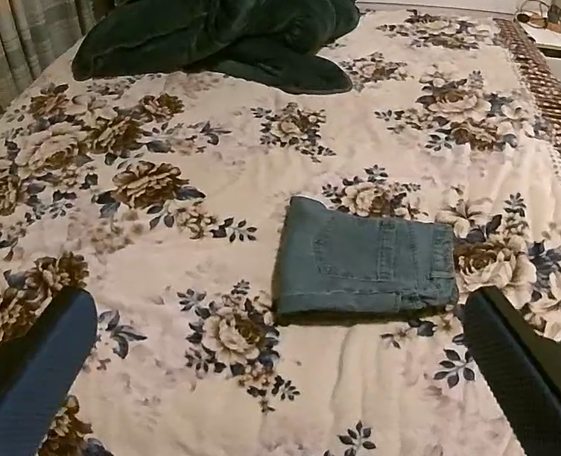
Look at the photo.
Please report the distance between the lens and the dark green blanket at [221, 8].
About 1.281m
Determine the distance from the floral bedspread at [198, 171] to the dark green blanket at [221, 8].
About 0.567m
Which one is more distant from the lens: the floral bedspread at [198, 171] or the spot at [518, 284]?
The floral bedspread at [198, 171]
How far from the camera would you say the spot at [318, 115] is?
About 1.221m
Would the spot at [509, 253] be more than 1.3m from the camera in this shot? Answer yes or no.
No
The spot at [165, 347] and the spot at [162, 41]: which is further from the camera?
The spot at [162, 41]
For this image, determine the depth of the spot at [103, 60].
About 1.401m
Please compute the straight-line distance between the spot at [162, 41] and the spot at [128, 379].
About 1.069m
